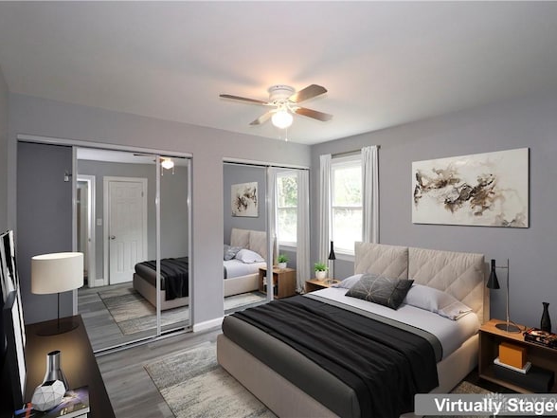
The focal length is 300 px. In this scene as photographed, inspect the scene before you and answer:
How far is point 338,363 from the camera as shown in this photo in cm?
207

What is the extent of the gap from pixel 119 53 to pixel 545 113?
12.0 feet

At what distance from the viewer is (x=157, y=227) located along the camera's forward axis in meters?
3.73

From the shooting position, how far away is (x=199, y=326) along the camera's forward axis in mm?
3925

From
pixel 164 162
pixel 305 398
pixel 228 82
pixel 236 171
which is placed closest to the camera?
pixel 305 398

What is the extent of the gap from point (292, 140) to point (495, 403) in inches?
155

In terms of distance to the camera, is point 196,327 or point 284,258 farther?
point 284,258

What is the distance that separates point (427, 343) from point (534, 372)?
3.60 feet

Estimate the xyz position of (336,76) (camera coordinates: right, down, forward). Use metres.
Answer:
(0.48, -1.08, 2.48)

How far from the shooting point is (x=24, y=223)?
2.92 meters

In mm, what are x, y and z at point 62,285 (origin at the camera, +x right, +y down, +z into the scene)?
(-1666, 594, 2389)

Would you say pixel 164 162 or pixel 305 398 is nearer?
pixel 305 398

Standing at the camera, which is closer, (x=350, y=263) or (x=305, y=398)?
(x=305, y=398)

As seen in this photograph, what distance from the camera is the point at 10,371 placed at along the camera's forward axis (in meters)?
1.48

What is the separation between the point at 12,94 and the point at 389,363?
392cm

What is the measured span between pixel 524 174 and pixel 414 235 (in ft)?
4.30

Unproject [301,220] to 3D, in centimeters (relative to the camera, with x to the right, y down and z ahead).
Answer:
(40, 19, 513)

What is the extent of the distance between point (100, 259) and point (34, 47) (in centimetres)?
218

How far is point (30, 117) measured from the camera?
2.93 meters

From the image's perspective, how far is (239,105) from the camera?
3.17 m

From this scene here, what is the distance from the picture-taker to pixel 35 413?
139 cm

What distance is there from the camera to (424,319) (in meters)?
2.77

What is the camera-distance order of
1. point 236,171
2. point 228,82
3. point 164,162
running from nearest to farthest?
point 228,82
point 164,162
point 236,171
